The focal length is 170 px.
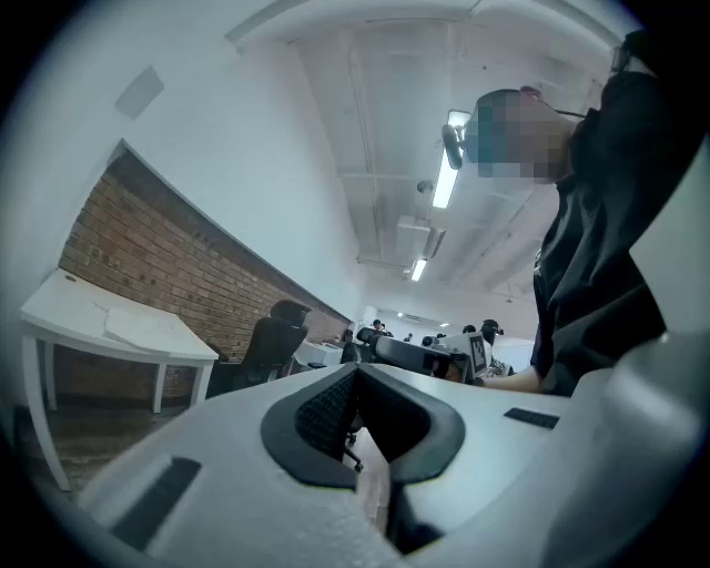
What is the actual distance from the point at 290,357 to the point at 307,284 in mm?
1140

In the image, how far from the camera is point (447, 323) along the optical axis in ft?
14.40

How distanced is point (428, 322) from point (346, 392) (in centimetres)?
521.2

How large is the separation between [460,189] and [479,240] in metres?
1.31

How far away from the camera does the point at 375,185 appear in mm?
2424

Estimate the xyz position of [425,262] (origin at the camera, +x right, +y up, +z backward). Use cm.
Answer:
(149.6, 40.1, -341.8)

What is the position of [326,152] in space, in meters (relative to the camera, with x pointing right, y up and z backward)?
(-0.372, 1.674, -1.854)

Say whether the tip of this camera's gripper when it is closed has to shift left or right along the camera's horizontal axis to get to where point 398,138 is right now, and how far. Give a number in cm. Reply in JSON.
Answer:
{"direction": "right", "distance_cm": 53.0}

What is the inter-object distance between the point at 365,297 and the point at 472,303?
3.26 meters

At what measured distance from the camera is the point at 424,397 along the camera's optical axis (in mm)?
64

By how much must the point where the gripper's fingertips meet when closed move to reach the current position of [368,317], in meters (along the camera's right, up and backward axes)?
(0.407, -1.079, -4.966)

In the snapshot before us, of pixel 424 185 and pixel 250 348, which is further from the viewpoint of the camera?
pixel 424 185

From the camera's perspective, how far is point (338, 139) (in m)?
1.75

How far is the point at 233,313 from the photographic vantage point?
129.4cm

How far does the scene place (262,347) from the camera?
3.180 feet

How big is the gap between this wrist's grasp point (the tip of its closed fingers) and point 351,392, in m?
0.03

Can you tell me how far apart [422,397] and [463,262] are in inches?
175.72

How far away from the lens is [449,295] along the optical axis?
4.62 m

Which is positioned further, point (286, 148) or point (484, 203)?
point (484, 203)

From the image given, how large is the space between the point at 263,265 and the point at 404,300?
415.1cm

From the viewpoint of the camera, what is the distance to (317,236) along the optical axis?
2187 millimetres

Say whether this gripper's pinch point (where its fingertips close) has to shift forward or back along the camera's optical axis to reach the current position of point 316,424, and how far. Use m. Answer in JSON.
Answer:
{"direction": "back", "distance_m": 0.044}

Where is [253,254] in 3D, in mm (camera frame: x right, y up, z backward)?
(-875, 228, -1307)

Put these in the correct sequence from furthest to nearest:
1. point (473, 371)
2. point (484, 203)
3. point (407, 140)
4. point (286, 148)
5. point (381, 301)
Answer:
1. point (381, 301)
2. point (484, 203)
3. point (407, 140)
4. point (286, 148)
5. point (473, 371)

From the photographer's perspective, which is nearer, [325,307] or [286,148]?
[286,148]

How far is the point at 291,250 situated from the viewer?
1.74 m

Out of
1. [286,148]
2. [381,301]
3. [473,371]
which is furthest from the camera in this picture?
[381,301]
